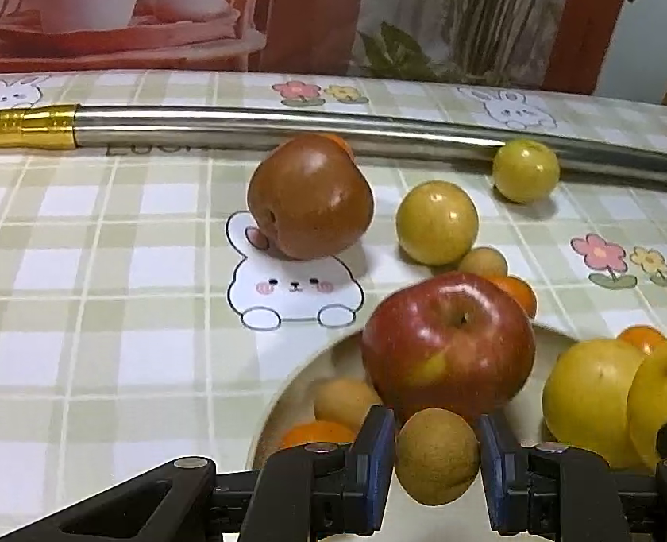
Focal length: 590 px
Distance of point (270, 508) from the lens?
Approx. 8.6 centimetres.
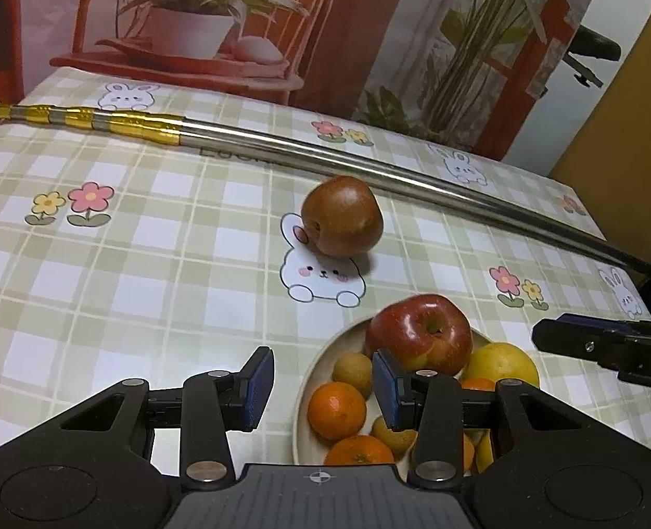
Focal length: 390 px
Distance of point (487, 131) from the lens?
Approx. 77.0 centimetres.
